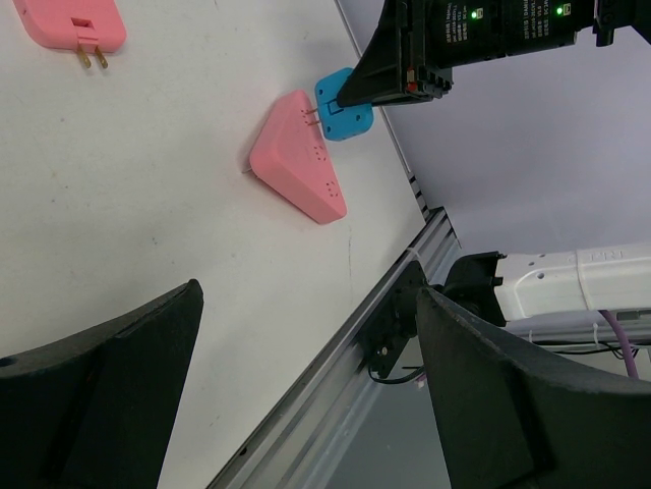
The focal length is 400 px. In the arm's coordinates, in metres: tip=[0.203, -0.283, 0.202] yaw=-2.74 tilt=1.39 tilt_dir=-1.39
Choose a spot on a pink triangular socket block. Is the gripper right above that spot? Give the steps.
Pink triangular socket block: at (290, 158)
Spot straight below the gripper: (101, 344)
Gap right in the picture ≈ 0.114 m
Gap up in the picture ≈ 0.187 m
Picture right, in the arm's axes = (cos(yaw), sin(yaw)) = (cos(-2.74), sin(-2.74)) = (-0.920, -0.391)
Picture up, in the arm's axes = (-sin(yaw), cos(yaw)) = (0.391, -0.920)
Move = gap right × picture right + gap up × picture up = 0.114 × (-0.920, -0.391) + 0.187 × (0.391, -0.920) = (-0.032, -0.217) m
New position = tip + move = (0.203, -0.283) + (-0.032, -0.217) = (0.171, -0.500) m
Length of the move = √((-0.032)² + (-0.217)²) = 0.219 m
Lined up (within 0.02 m)? 0.219 ≥ 0.02, so no
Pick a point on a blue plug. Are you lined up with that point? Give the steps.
Blue plug: at (344, 122)
Spot straight below the gripper: (101, 344)
Gap right in the picture ≈ 0.150 m
Gap up in the picture ≈ 0.234 m
Picture right, in the arm's axes = (cos(yaw), sin(yaw)) = (cos(-2.74), sin(-2.74)) = (-0.920, -0.391)
Picture up, in the arm's axes = (-sin(yaw), cos(yaw)) = (0.391, -0.920)
Move = gap right × picture right + gap up × picture up = 0.150 × (-0.920, -0.391) + 0.234 × (0.391, -0.920) = (-0.047, -0.274) m
New position = tip + move = (0.203, -0.283) + (-0.047, -0.274) = (0.156, -0.557) m
Length of the move = √((-0.047)² + (-0.274)²) = 0.278 m
Lined up (within 0.02 m)? 0.278 ≥ 0.02, so no
